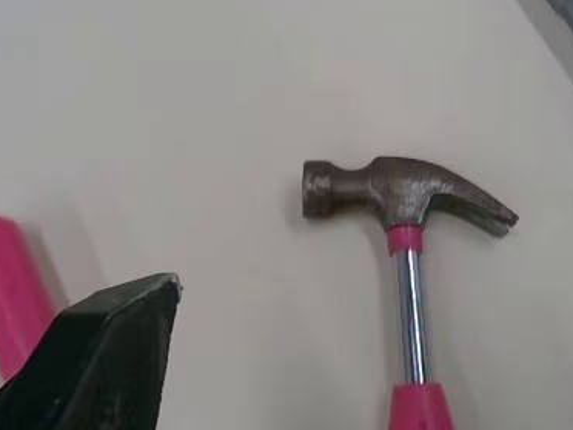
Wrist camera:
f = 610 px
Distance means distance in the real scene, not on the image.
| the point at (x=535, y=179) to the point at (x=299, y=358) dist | 4.1 in. |
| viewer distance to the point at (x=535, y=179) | 8.3 in. |
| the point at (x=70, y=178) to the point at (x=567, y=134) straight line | 7.1 in. |
